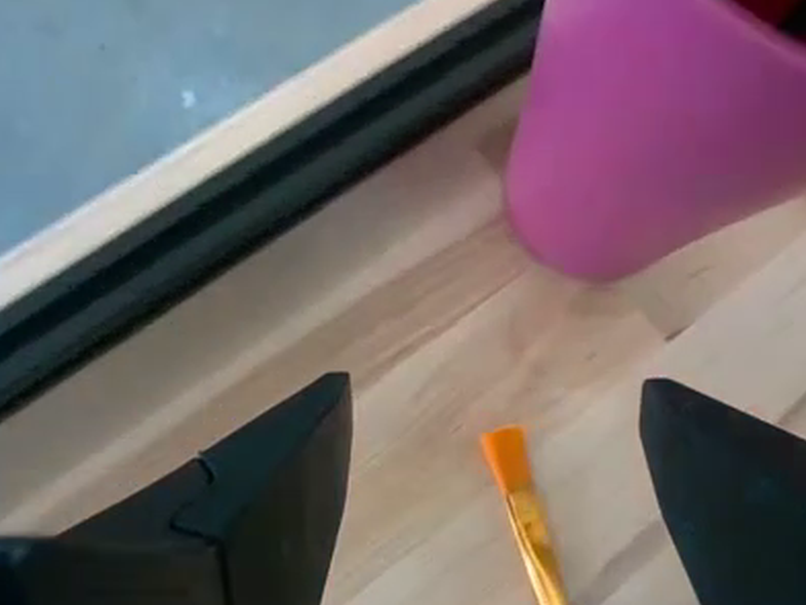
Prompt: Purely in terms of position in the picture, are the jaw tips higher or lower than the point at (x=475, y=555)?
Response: higher

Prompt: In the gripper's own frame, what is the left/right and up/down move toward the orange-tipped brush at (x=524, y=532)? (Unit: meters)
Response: right by 0.013 meters / down by 0.070 meters

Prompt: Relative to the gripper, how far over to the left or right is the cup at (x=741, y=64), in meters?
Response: right by 0.030 meters

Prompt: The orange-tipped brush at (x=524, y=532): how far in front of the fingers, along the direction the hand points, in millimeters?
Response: roughly 51 millimeters

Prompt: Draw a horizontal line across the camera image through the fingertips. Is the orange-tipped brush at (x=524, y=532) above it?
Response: no

